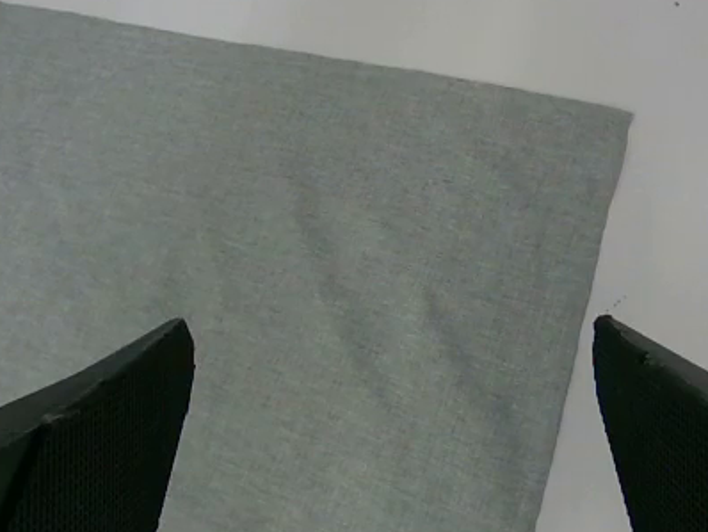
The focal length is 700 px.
the spot at pixel 175,404 or the spot at pixel 344,175 nearer to camera -> the spot at pixel 175,404
the spot at pixel 360,88 or the spot at pixel 609,255 nearer to camera -> the spot at pixel 609,255
the spot at pixel 217,105 or the spot at pixel 500,233 nearer to camera -> the spot at pixel 500,233
